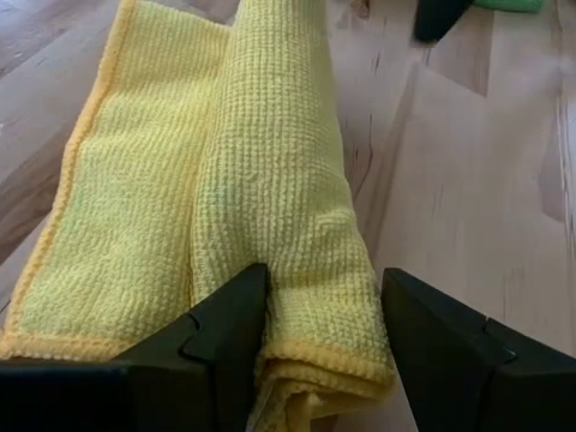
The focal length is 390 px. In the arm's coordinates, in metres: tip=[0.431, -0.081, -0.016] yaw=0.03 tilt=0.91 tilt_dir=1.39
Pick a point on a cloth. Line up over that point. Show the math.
Cloth: at (204, 191)
Where the gripper would land: (330, 287)
Error right in the picture ≈ -0.037 m
Error up in the picture ≈ 0.023 m
Picture right, in the arm's axes = (cos(yaw), sin(yaw)) = (cos(0.03), sin(0.03)) = (1.000, 0.030)
Picture up, in the arm's axes = (-sin(yaw), cos(yaw)) = (-0.030, 1.000)
Move = error right * picture right + error up * picture up = -0.037 * (1.000, 0.030) + 0.023 * (-0.030, 1.000) = (-0.038, 0.022) m
Target = tip + move = (0.431, -0.081) + (-0.038, 0.022) = (0.393, -0.059) m
Distance to move = sqrt((-0.038)^2 + 0.022^2) = 0.044 m
Lined up before moving (within 0.02 m)? 0.044 >= 0.02, so no
